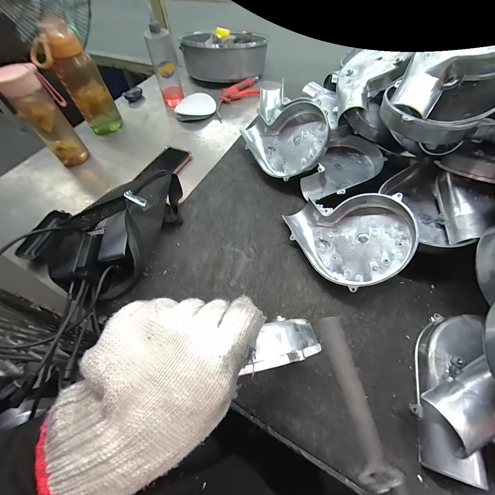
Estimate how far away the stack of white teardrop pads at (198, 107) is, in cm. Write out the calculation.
Endpoints: (174, 112), (215, 102)
Real size ~ 12.2 cm
Apparent size = sqrt((215 - 174)**2 + (112 - 102)**2) = 42 px
Focal length ~ 240 px
Distance = focal length * real size / apparent size = 240 * 12.2 / 42 = 69.7 cm
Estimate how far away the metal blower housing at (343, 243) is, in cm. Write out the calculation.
Endpoints: (290, 237), (419, 237)
Real size ~ 20.9 cm
Apparent size = 419 - 290 = 129 px
Distance = focal length * real size / apparent size = 240 * 20.9 / 129 = 38.9 cm
